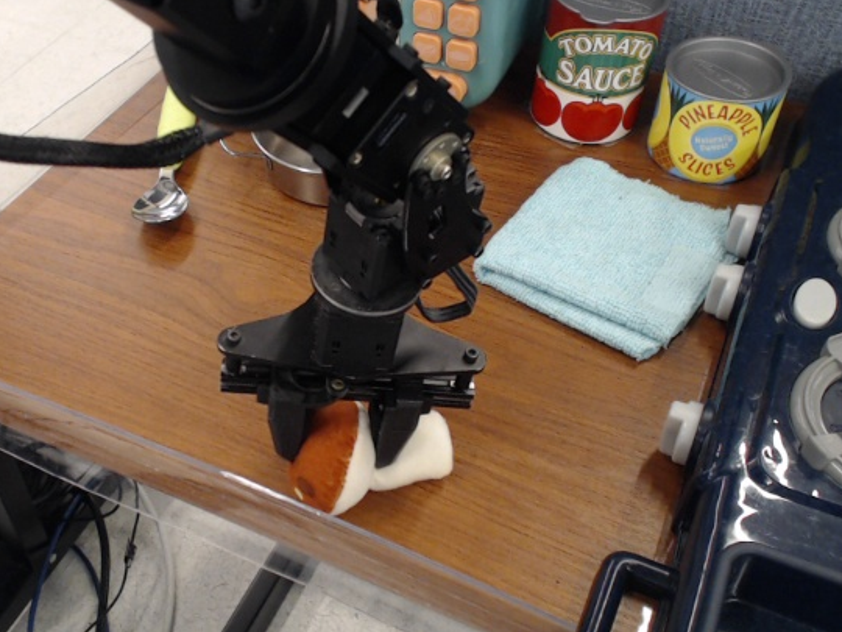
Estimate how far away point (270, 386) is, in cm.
36.3
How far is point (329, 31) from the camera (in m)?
0.198
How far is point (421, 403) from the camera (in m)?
0.368
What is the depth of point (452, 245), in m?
0.308
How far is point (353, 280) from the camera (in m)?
0.317
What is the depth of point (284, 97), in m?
0.201
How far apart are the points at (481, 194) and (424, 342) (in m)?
0.076
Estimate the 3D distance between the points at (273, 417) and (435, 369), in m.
0.067
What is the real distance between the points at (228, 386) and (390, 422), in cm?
6.5
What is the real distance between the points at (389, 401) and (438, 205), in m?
0.112
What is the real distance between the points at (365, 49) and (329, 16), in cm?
2.9
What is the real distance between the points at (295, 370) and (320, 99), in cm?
15.6
